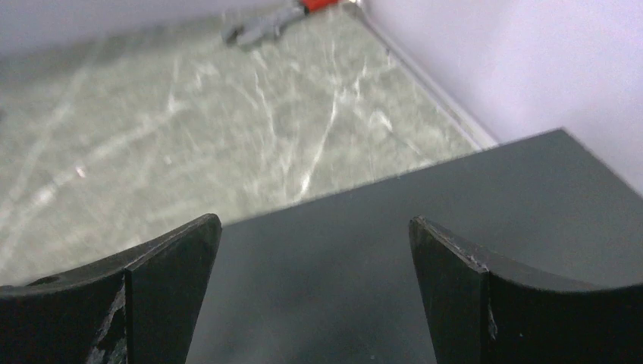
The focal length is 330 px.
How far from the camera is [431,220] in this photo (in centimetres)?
20.4

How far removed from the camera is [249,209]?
0.266m

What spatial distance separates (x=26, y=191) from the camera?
0.926 feet

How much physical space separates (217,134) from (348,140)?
0.128m

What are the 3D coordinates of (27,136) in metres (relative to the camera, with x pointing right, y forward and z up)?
(-0.300, 0.325, 0.044)

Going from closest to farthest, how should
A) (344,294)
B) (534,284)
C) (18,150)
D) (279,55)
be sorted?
(534,284)
(344,294)
(18,150)
(279,55)

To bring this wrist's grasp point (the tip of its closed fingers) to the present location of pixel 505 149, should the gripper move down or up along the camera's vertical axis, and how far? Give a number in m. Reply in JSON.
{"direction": "up", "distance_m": 0.041}

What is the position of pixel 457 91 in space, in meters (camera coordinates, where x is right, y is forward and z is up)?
(0.155, 0.390, 0.106)

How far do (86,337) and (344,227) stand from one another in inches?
5.81

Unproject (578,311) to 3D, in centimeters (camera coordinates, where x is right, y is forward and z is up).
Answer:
(3.9, 5.0, -2.0)

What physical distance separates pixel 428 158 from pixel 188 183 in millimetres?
212

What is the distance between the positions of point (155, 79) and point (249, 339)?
33.5 cm

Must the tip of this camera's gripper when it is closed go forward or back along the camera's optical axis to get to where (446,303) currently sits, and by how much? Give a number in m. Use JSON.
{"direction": "back", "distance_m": 0.044}

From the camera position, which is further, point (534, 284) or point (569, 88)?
point (569, 88)

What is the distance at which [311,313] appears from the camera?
0.560 ft

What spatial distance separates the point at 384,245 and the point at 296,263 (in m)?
0.052

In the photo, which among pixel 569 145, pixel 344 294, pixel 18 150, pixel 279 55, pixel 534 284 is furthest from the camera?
pixel 279 55

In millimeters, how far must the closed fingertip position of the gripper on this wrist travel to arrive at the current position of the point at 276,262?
54

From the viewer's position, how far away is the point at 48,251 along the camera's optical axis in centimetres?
24.6

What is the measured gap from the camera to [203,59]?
0.404 meters

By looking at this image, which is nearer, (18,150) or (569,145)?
(569,145)

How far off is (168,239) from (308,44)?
368 mm

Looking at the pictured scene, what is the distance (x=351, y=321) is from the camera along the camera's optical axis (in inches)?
6.59

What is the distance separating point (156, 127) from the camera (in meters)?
0.329

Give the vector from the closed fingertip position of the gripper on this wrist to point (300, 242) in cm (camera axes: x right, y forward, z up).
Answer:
(-1.0, 4.7, -1.8)

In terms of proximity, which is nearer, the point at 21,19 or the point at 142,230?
the point at 142,230

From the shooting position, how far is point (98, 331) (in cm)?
7.1
